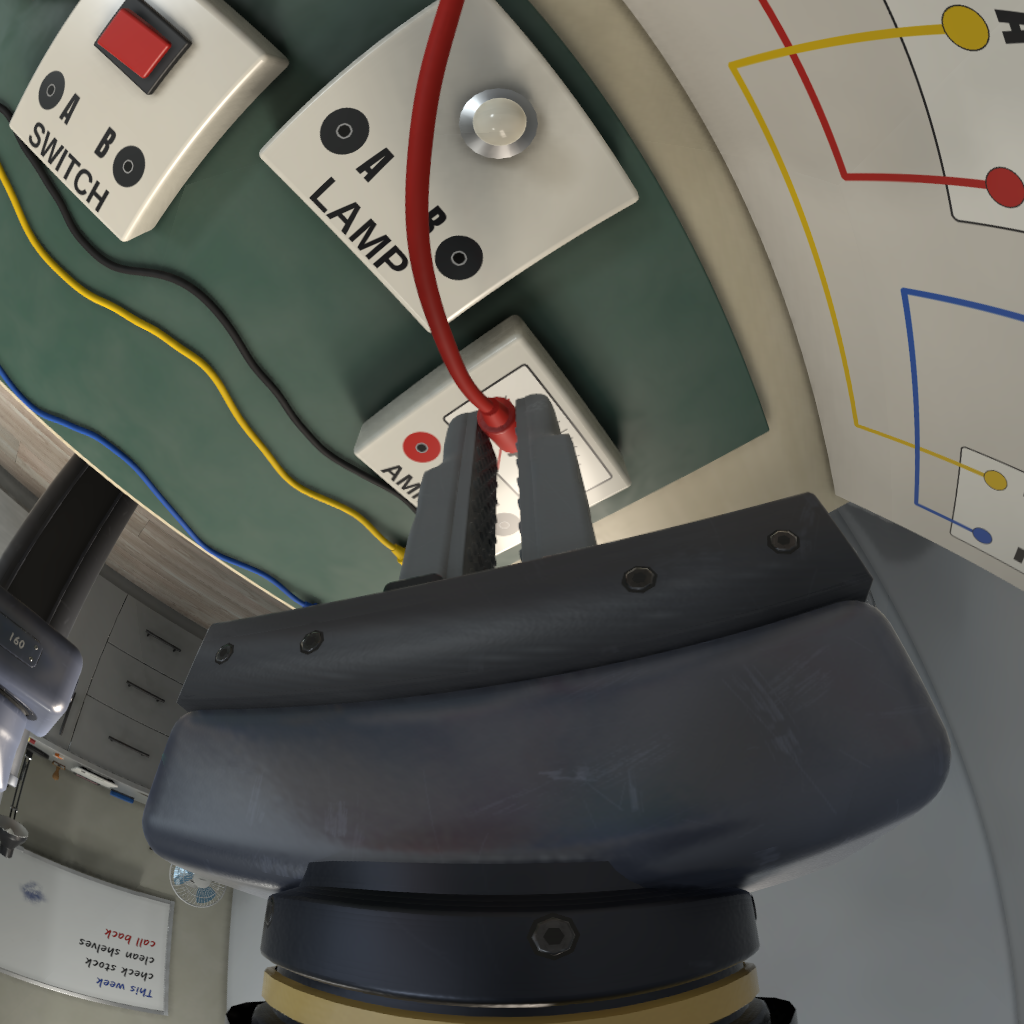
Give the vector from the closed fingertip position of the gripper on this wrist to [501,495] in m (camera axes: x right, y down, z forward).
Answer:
(-0.003, 0.018, 0.094)

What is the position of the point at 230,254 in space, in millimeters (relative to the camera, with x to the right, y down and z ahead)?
(-127, -116, 171)

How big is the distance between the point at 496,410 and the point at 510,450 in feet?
0.099

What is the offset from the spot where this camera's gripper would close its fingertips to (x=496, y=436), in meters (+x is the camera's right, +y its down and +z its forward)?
(-0.003, 0.004, -0.011)

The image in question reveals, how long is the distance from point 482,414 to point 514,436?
0.057 feet

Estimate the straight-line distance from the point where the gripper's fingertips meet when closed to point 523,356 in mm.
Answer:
56

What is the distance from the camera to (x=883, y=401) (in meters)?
0.194

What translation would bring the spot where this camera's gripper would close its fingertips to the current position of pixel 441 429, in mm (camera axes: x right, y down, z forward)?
(-30, -11, 63)

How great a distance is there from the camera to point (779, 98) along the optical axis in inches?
4.29

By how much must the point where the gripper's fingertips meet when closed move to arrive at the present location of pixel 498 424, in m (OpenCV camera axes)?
(-0.002, 0.001, -0.015)

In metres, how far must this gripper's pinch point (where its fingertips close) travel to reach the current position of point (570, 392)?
0.074

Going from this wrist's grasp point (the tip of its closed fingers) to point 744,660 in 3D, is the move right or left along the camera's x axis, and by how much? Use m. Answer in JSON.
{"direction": "right", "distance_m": 0.027}

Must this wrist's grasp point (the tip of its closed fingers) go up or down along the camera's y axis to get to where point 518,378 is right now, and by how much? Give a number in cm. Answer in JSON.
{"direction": "up", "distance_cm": 3.1}

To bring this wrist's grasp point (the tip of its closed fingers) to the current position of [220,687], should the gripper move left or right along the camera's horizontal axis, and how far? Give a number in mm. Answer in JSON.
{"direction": "left", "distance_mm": 47}

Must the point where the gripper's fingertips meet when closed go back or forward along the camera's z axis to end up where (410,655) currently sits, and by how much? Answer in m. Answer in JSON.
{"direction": "back", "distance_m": 0.091}

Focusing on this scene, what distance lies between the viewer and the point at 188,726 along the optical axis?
6.1 cm

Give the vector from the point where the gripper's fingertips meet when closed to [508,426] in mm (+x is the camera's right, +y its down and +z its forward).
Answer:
(1, 1, -14)

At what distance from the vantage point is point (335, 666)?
0.065 m

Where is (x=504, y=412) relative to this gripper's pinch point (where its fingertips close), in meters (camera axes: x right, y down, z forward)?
(0.000, -0.002, -0.018)
